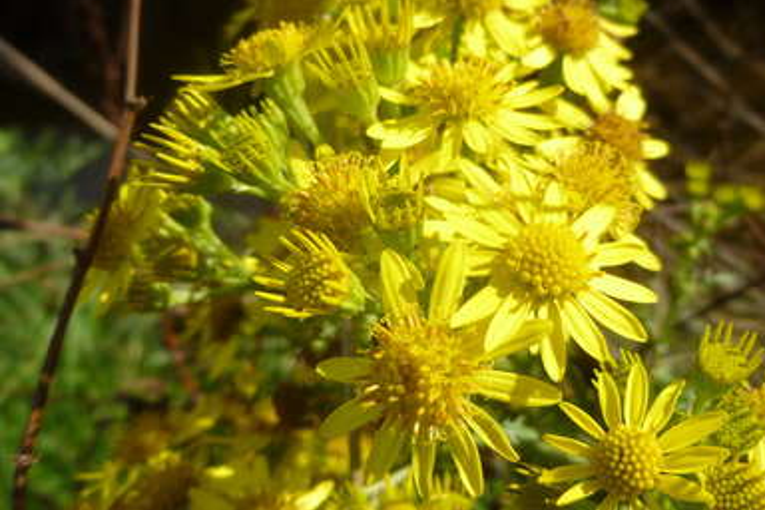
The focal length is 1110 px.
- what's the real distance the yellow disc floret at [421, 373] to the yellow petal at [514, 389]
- ~0.3 inches
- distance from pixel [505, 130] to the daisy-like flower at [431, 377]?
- ~1.1 inches
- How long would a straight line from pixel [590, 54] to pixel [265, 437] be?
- ~2.0 inches
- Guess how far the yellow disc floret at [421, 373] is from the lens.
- ~3.3 inches
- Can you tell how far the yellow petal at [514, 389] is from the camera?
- ~3.4 inches
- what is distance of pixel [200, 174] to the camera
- ~3.8 inches
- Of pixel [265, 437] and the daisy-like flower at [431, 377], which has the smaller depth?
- the daisy-like flower at [431, 377]
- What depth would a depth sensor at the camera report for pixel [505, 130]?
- ~4.0 inches
